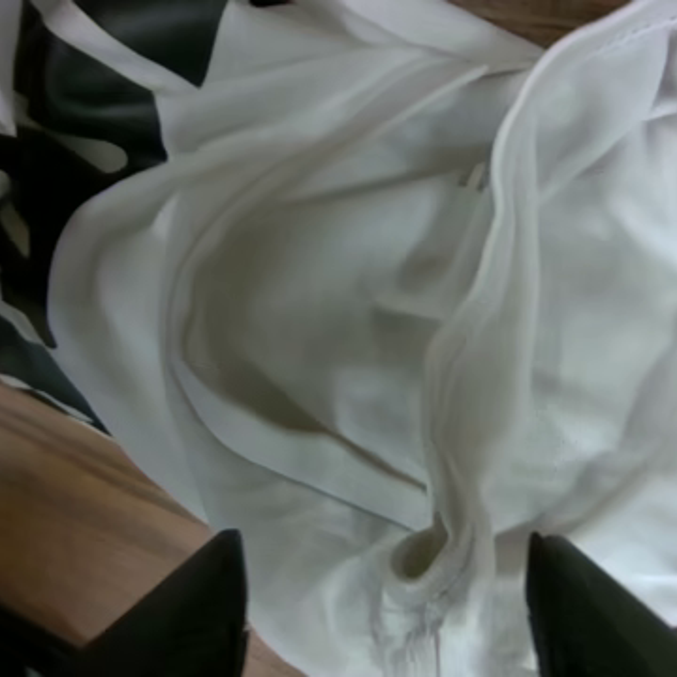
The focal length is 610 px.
the white fabric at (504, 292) left-right relation to gripper:
right
axial distance tip to the white fabric:
4 cm
Camera frame vertical offset sign from the tool axis for the white fabric:
up
